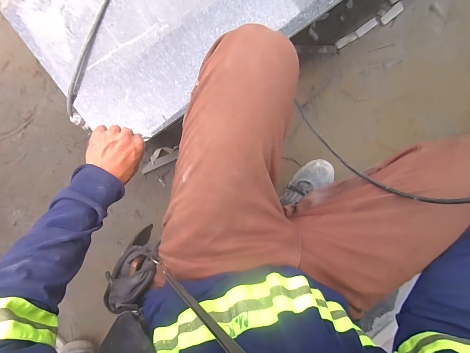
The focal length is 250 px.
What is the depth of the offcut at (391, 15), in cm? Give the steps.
Opposite edges: (380, 23), (402, 4)
True span ≈ 8.4 cm
Apparent span = √((402 − 380)² + (23 − 4)²) = 29 px
Depth = focal length × true span ÷ apparent span = 250 × 8.4 ÷ 29 = 72.4 cm
